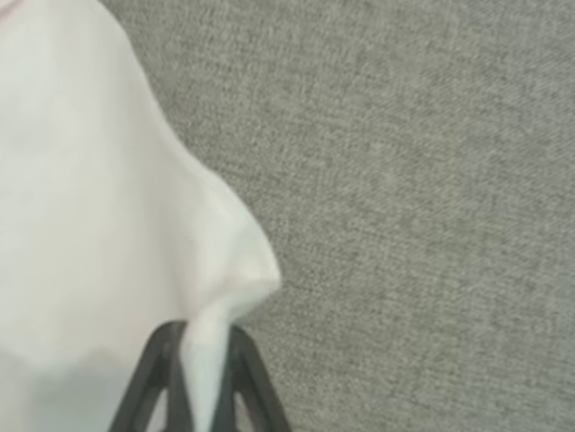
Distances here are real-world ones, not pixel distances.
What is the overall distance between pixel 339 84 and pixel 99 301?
0.247 feet

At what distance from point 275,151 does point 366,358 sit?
0.047 meters

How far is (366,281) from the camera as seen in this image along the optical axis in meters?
0.155

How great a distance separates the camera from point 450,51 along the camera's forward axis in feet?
0.568

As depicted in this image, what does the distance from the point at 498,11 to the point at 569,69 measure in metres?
0.020

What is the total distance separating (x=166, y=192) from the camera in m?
0.126

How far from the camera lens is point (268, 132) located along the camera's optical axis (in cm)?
16.0

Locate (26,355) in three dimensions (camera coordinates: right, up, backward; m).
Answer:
(-0.044, -0.024, -0.119)

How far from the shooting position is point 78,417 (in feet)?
0.384

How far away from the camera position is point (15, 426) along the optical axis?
0.117 m

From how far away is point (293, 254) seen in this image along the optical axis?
154 millimetres

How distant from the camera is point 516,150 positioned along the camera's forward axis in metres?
0.170

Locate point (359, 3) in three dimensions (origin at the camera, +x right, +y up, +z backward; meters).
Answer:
(0.015, 0.047, -0.173)

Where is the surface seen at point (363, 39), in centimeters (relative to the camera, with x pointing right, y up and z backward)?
(1.6, 3.8, -17.0)

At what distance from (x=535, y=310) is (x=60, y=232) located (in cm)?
9.9

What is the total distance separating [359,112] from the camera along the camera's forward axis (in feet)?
0.541
